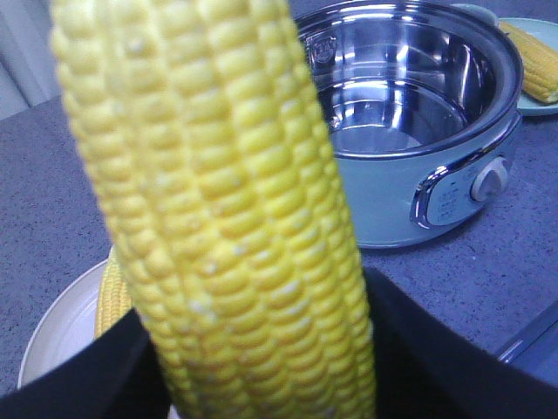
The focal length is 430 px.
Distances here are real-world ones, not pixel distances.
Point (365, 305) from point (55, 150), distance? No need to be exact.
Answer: They're about 57cm apart.
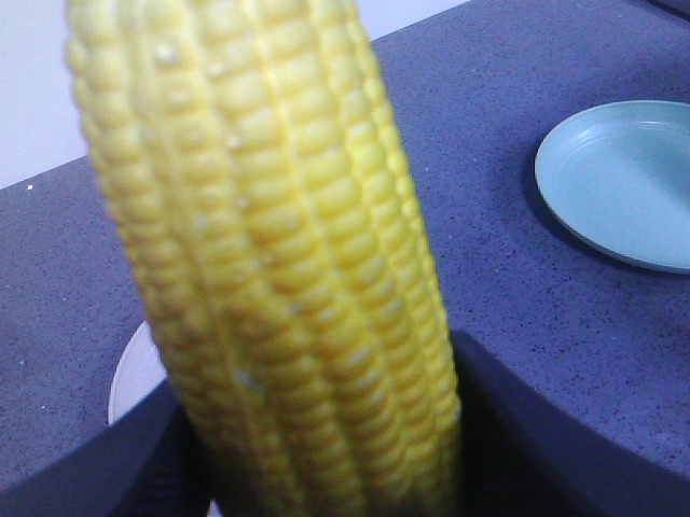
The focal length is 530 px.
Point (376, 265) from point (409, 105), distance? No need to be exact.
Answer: They're about 54cm apart.
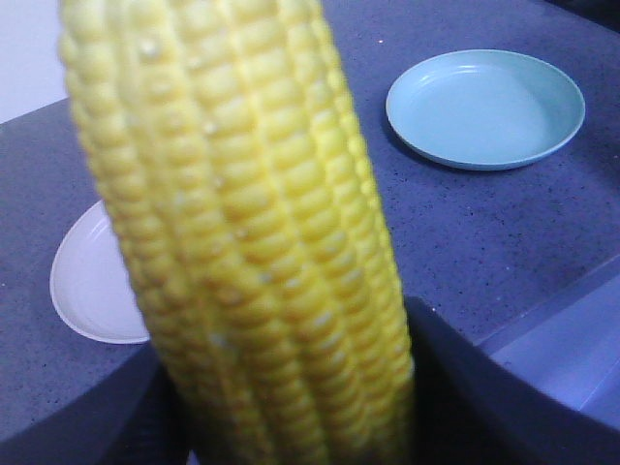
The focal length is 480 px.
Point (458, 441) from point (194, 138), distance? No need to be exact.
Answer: They're about 6cm apart.
